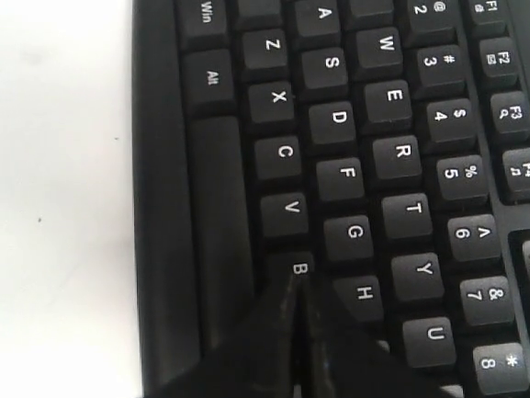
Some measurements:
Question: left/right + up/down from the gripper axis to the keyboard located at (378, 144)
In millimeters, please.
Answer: 27mm right / 40mm up.

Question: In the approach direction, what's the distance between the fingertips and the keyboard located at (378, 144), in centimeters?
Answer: 4.2cm.

